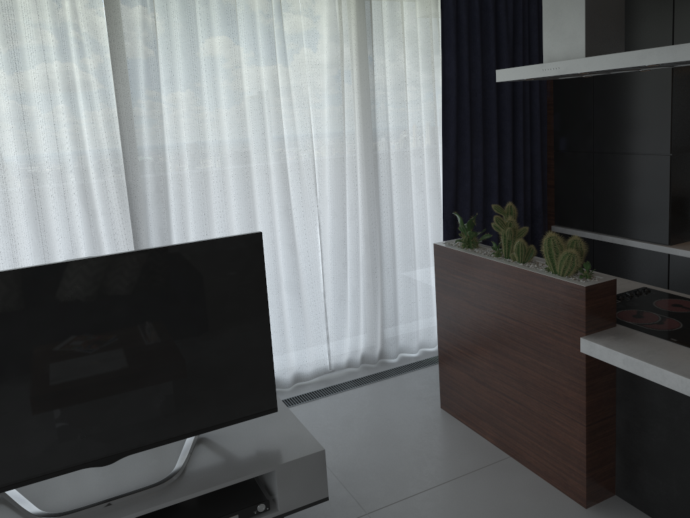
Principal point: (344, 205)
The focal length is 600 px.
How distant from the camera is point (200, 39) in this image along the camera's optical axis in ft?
10.9

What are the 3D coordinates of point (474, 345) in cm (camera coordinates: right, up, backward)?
(66, -71, -304)

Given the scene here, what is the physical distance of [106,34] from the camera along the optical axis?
3.11 metres

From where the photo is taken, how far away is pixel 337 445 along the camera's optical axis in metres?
3.09

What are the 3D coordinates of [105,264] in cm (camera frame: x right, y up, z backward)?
(-78, -19, -194)

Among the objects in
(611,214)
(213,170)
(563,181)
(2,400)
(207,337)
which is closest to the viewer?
(2,400)

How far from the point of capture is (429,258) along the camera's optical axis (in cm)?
413

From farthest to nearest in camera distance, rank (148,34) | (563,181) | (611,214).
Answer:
(563,181) → (611,214) → (148,34)

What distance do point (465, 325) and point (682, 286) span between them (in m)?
1.53

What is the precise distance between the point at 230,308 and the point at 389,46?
7.62 feet

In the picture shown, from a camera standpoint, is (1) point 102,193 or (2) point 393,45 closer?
(1) point 102,193

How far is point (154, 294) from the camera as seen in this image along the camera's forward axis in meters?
2.02

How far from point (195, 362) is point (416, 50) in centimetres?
258

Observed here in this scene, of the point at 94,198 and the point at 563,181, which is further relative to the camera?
the point at 563,181

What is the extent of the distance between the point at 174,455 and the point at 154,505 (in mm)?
281

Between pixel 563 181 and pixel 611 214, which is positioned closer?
pixel 611 214

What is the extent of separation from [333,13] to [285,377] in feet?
7.42

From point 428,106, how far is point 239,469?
8.75 feet

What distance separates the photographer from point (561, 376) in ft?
8.26

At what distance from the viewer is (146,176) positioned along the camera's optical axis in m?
3.29

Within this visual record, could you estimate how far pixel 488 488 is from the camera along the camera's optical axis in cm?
266

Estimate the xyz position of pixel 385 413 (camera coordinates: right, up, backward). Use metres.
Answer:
(0.23, -1.18, -3.38)

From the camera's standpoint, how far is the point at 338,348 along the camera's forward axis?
390 cm
